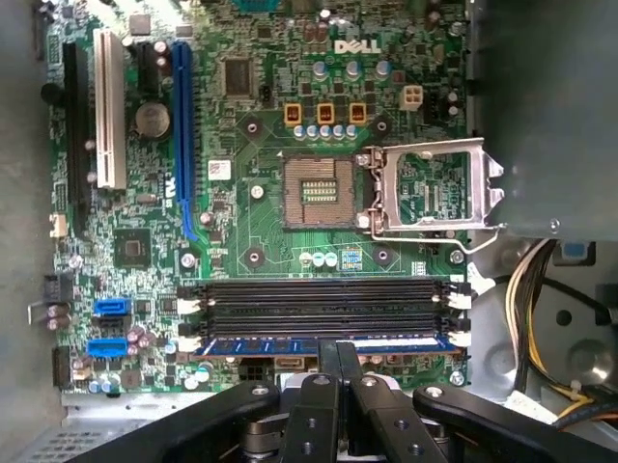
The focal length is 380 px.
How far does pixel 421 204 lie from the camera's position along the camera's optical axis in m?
0.22

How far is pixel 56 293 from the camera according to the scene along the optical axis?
218mm

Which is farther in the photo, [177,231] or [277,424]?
[177,231]

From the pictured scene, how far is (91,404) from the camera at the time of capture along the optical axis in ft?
0.78

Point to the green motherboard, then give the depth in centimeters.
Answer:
(252, 206), 22.3 centimeters

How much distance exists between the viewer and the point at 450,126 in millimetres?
220

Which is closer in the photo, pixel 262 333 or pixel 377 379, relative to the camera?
pixel 377 379

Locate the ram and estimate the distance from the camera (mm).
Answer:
[280, 345], 208 mm

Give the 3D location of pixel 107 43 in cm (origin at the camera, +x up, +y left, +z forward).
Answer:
(10.6, 11.2, 20.9)

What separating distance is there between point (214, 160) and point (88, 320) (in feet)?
0.40

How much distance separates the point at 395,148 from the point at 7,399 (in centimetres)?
24.3

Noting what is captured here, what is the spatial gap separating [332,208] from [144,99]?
125mm

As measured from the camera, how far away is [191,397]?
0.23 metres

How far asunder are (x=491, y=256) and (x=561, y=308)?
0.06m

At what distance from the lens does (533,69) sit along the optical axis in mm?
170

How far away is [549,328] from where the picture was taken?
9.22 inches

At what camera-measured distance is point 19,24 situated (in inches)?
8.17

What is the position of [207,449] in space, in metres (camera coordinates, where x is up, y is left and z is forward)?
(-0.052, 0.025, 0.093)

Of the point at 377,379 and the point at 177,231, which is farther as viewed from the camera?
the point at 177,231
